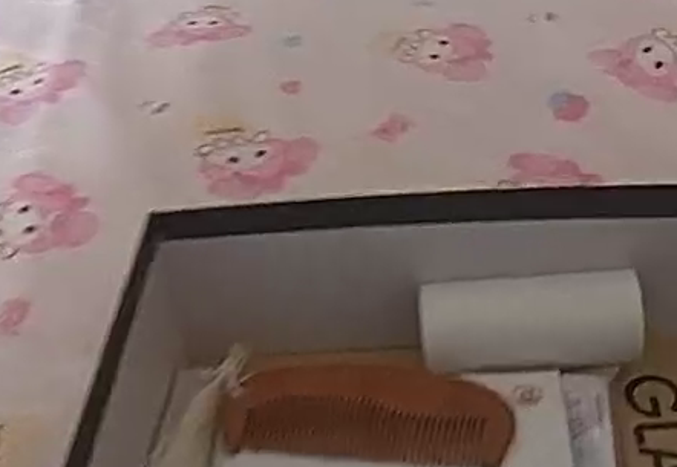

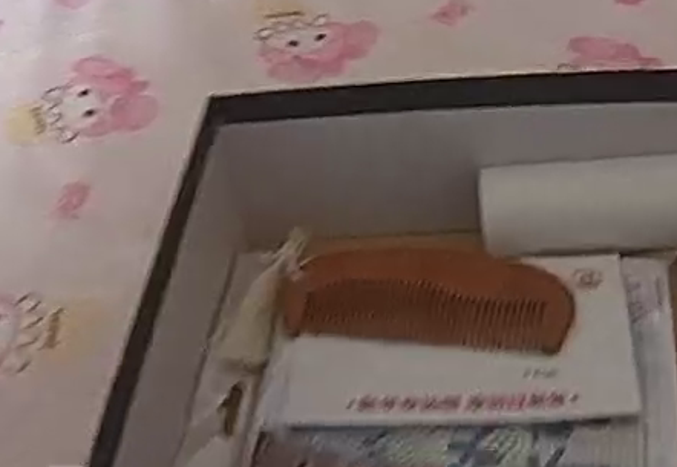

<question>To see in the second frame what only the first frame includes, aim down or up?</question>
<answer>up</answer>
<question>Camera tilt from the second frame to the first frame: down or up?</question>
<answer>up</answer>
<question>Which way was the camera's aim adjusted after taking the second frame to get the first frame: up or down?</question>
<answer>up</answer>
